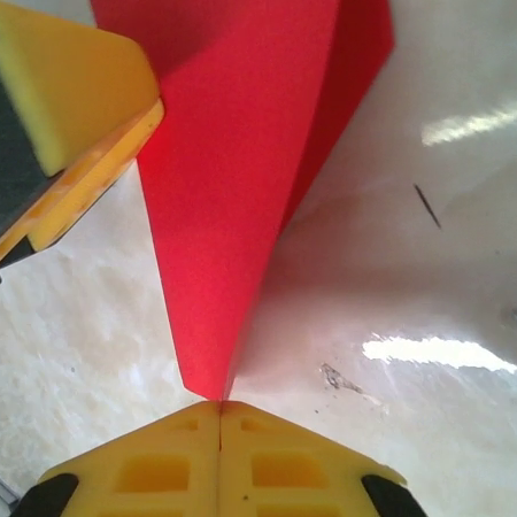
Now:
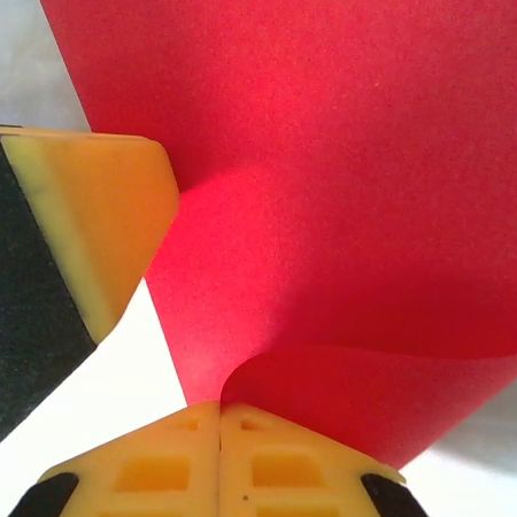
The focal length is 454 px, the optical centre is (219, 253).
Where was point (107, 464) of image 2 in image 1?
on the gripper
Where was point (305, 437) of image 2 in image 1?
on the gripper
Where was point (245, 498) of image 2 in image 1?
on the gripper
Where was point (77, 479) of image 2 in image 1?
on the gripper
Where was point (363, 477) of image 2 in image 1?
on the gripper
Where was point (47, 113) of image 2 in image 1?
hidden
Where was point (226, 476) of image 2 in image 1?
on the gripper
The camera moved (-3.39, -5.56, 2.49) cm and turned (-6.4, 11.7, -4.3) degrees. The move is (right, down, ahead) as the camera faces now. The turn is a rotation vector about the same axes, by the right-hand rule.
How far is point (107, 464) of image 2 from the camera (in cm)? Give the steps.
Match in image 1: it moves with the camera, so can't triangulate
Depth ≈ 6.6 cm
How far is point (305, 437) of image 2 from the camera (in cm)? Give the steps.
Match in image 1: it moves with the camera, so can't triangulate
Depth ≈ 7.3 cm
